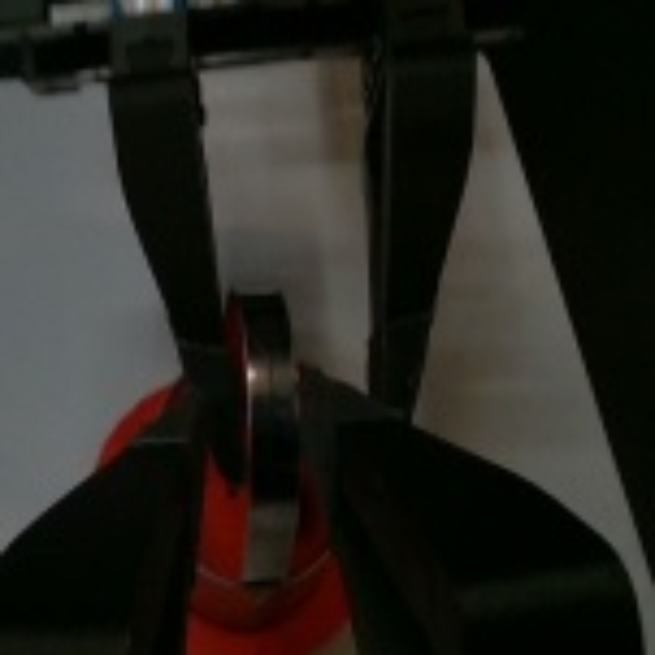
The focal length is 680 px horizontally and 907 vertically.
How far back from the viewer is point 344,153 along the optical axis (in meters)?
0.287

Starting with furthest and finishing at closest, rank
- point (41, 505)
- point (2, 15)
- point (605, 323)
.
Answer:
point (605, 323), point (41, 505), point (2, 15)

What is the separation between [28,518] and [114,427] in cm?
3.4

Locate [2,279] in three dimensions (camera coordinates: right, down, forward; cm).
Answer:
(-12.3, -1.3, 24.3)

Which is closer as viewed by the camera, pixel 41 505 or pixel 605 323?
pixel 41 505

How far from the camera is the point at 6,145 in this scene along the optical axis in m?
0.272

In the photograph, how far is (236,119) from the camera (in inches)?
11.42

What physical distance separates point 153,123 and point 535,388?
15.2 centimetres

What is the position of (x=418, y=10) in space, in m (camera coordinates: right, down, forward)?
(0.021, -0.056, 0.160)

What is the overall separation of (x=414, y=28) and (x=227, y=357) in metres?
0.074

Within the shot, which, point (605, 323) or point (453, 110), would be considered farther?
point (605, 323)

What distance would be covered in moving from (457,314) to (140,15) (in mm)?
147

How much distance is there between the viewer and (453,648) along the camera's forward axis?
78 millimetres

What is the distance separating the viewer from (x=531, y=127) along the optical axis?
304mm

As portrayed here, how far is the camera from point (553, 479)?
23.0 centimetres

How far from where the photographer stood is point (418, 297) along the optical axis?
0.587 feet

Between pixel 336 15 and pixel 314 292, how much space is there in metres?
0.101

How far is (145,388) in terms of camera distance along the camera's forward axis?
0.753ft

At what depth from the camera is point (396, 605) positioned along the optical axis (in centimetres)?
11.5

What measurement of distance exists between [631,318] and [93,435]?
196 mm

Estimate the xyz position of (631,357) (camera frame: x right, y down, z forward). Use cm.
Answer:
(10.7, 0.8, 25.6)

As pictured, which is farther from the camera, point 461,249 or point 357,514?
point 461,249

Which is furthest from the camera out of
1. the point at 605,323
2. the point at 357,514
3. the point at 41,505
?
the point at 605,323
